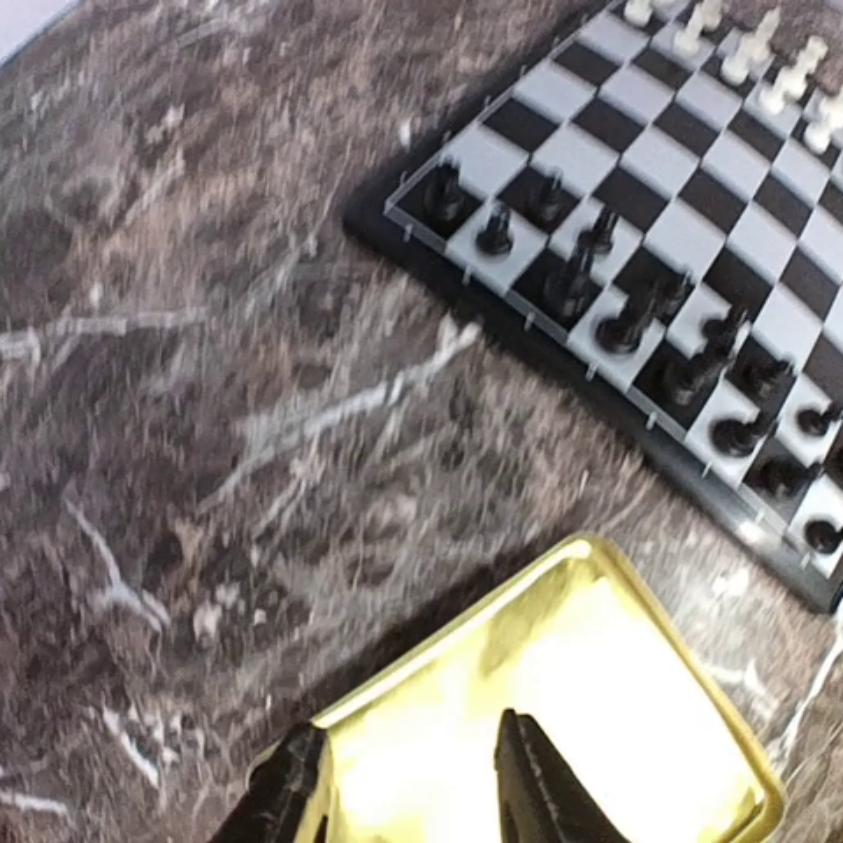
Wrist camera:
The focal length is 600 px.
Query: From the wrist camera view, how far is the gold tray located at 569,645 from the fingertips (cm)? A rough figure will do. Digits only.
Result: 15
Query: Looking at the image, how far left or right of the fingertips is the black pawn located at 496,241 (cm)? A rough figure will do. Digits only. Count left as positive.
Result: -4
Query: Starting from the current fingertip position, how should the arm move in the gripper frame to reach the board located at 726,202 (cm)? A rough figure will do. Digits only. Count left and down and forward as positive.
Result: -15, -8, 21
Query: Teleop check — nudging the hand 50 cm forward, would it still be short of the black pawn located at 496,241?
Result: no
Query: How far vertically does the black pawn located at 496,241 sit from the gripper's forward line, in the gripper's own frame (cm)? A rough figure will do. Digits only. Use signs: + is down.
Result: -6
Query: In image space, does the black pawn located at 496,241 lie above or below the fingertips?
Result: above
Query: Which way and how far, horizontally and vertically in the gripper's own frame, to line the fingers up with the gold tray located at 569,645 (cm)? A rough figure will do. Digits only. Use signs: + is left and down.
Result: -6, 8
